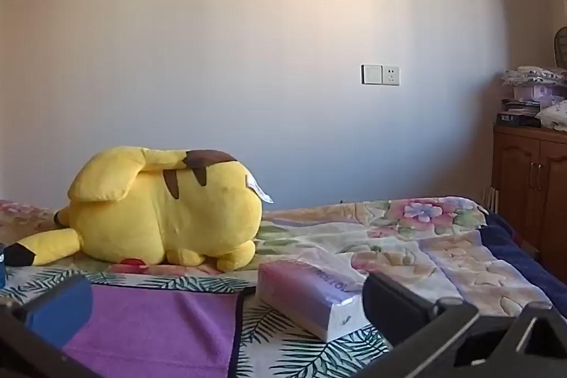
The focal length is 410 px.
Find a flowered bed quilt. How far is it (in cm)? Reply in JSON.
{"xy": [435, 246], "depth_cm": 79.1}
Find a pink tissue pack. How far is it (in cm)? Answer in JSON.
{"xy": [315, 298], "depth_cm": 46.9}
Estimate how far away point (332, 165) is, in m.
1.735
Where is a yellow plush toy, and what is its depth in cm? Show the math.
Position in the image: (149, 206)
Edge pixels: (136, 258), (139, 147)
Apparent span = √((139 - 136)² + (258 - 147)²) = 111 px
True span ≈ 21.4 cm
Depth = focal length · true span / apparent span = 410 · 21.4 / 111 = 79.0 cm
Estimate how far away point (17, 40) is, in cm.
175.7
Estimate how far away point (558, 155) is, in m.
1.117
